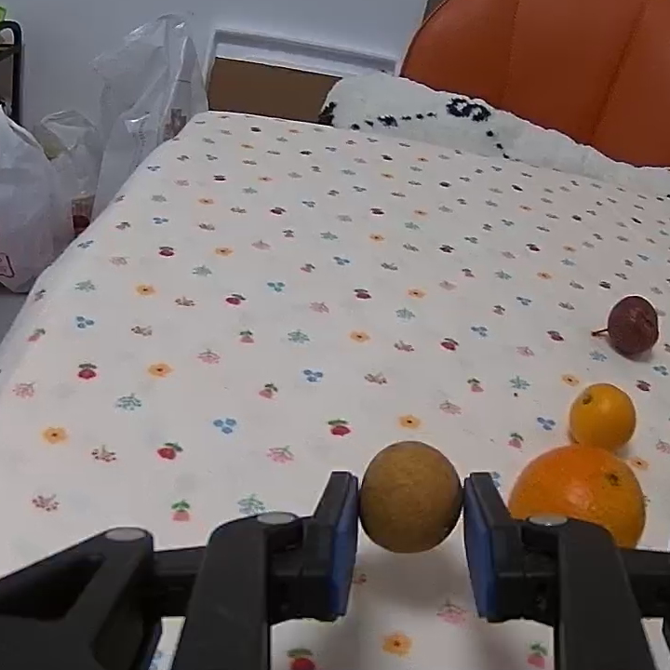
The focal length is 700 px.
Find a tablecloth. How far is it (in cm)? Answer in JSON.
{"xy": [329, 300], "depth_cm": 28.6}
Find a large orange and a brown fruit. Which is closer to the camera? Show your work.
Large orange: at (578, 497), depth: about 17.8 cm
Brown fruit: at (410, 497), depth: about 14.5 cm
Compare the depths: 14.5 < 17.8
Answer: brown fruit
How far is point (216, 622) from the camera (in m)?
0.074
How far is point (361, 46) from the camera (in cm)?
156.3
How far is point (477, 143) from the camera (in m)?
0.721
